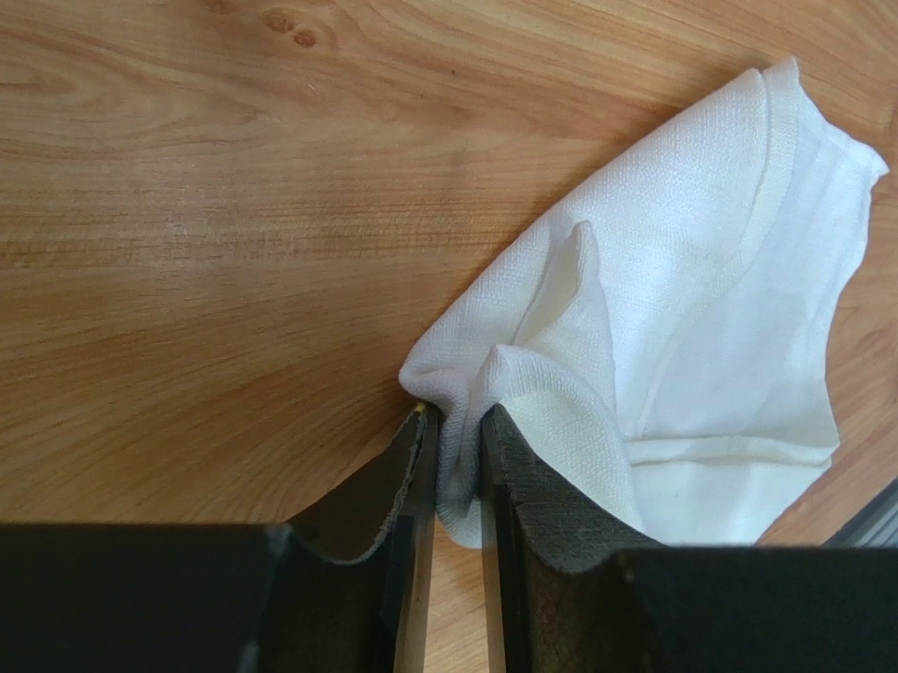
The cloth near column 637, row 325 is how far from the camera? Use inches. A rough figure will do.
8 inches
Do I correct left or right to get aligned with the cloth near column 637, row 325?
right
